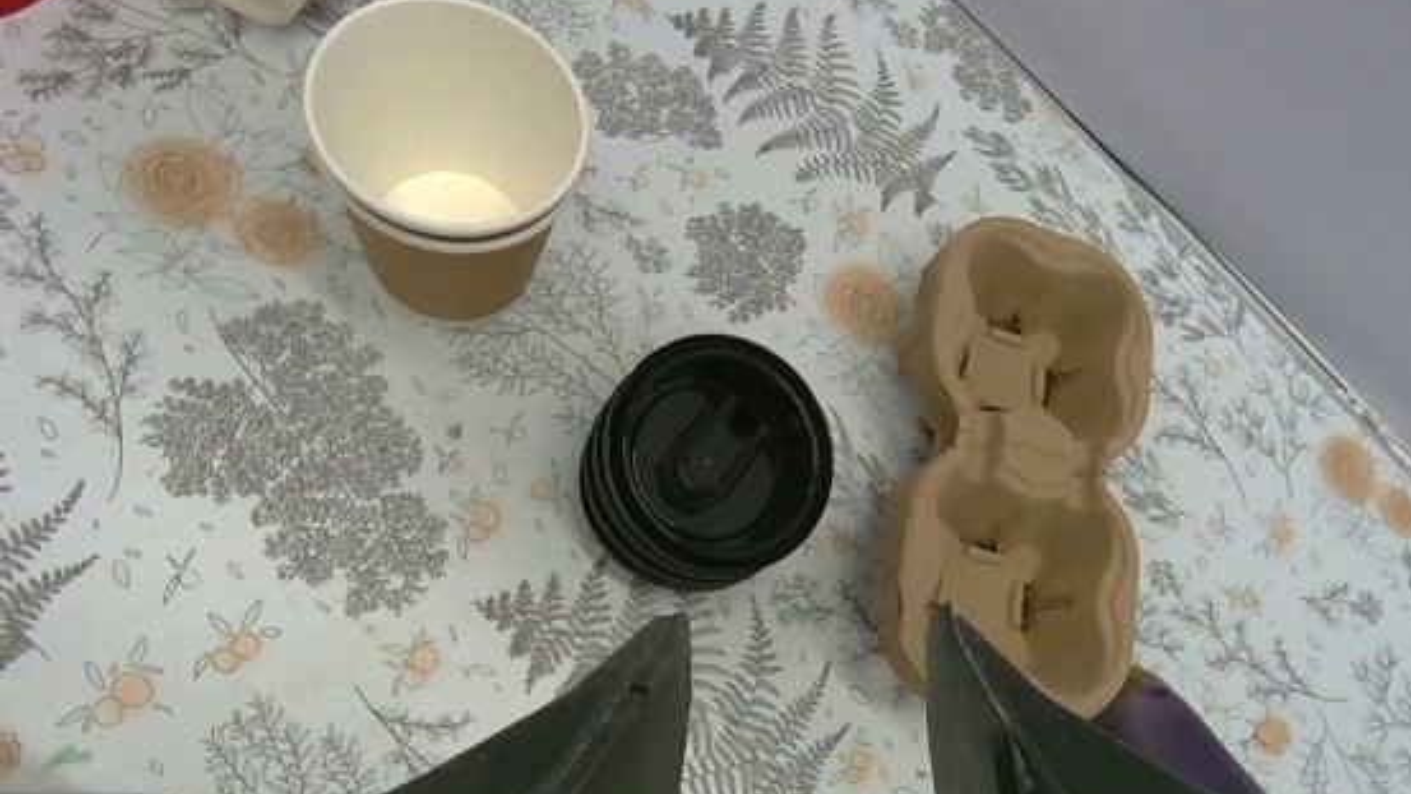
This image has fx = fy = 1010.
Q1. Give me the width of the black lid at pixel (705,473), please. Give it in centimetres. A rough figure will do. Leave out the unit.
A1. 10

Q2. Estimate how far the black lid at pixel (705,473) lies from the takeout coffee cup at pixel (445,113) in the physical scene. Give it in centimetres. A rough figure will do. Leave out the unit.
A2. 17

